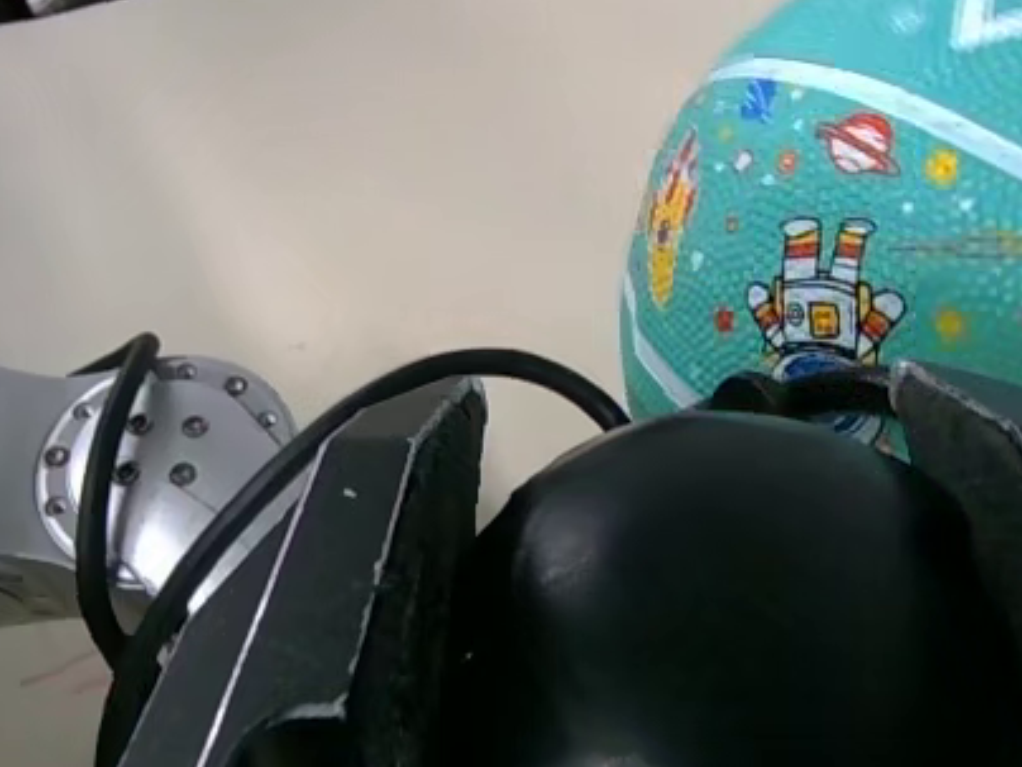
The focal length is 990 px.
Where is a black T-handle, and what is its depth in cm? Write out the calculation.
Position in the image: (719, 682)
Opposite edges: (456, 673), (999, 701)
Apparent size = √((999 - 456)² + (701 - 673)²) = 544 px
Real size ≈ 4.2 cm
Depth = focal length · real size / apparent size = 990 · 4.2 / 544 = 7.6 cm
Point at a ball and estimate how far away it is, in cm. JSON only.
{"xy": [1020, 251], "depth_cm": 16.2}
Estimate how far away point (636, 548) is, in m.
0.076
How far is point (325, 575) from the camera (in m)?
0.065
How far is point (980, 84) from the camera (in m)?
0.172
